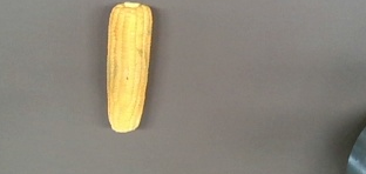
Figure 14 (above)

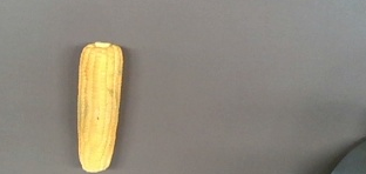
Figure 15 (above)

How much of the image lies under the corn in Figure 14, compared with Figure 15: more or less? more
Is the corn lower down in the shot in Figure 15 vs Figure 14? yes
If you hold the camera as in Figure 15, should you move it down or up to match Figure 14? down
